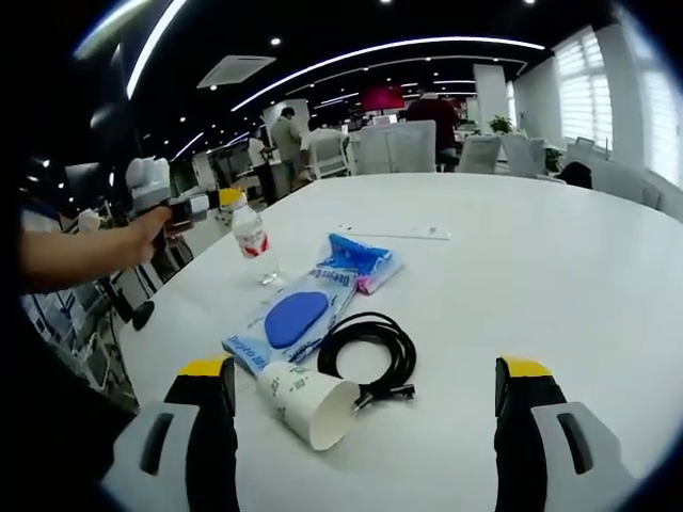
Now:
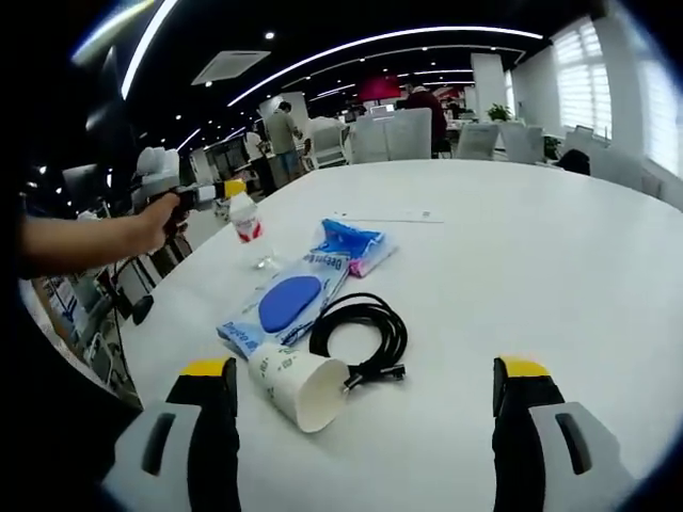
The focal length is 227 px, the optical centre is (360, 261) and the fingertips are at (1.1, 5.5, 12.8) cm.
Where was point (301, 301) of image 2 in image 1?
[308, 317]
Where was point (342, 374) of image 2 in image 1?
[353, 394]
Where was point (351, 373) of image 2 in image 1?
[362, 393]
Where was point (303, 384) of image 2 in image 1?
[317, 407]
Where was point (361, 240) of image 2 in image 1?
[369, 257]
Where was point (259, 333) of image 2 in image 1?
[266, 348]
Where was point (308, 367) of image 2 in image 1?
[321, 390]
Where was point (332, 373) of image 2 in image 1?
[344, 394]
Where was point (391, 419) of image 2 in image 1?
[400, 436]
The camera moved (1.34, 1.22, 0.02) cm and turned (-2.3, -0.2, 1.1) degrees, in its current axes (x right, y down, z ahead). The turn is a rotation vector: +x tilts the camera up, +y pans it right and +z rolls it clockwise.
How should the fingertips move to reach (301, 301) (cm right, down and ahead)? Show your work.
Match in image 1: (308, 317)
Lens distortion: small
Without the rotation = (308, 317) rotated by (2.3, 0.2, -1.1) degrees = (310, 308)
Disparity in x = 310 - 301 = 9 px, too small to triangulate
Estimated depth: about 31.3 cm
Right of the camera: about -8.5 cm
Down from the camera: about 5.7 cm
Offset = (right, down, depth) - fingertips = (-8.5, 5.7, 31.3) - (1.1, 5.5, 12.8) = (-9.6, 0.2, 18.5) cm
Would the fingertips close on that exact spot? no
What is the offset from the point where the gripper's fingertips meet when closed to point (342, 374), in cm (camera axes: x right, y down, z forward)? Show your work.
Match in image 1: (353, 394)
Lens distortion: too large to triangulate
Estimated depth: about 19.2 cm
Right of the camera: about -1.7 cm
Down from the camera: about 10.5 cm
Offset = (right, down, depth) - fingertips = (-1.7, 10.5, 19.2) - (1.1, 5.5, 12.8) = (-2.8, 5.0, 6.4) cm
Would the fingertips close on that exact spot? no
